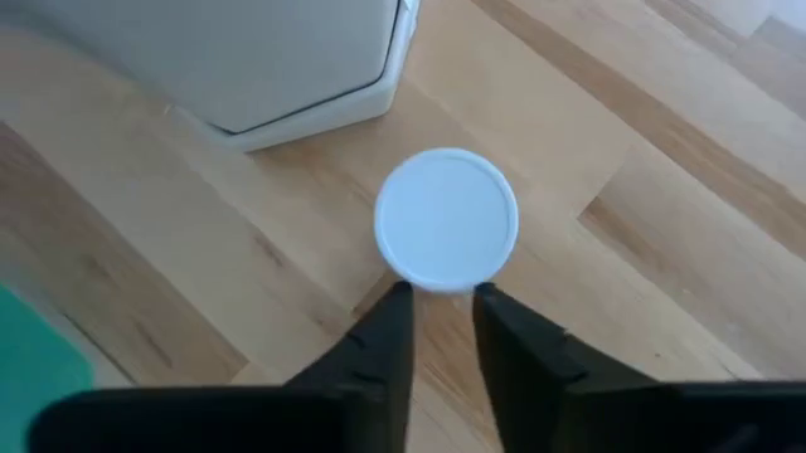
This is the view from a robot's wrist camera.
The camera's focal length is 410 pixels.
Q: i wonder if the bottle is wider than 2 cm
A: yes
Q: In the actual world, the pot near (x=252, y=63) is how far from the bottle near (x=448, y=217)? I need it in centimeters.
A: 6.4 cm
Q: What's the camera's distance to the pot? I need it in centimeters.
A: 10.4 cm
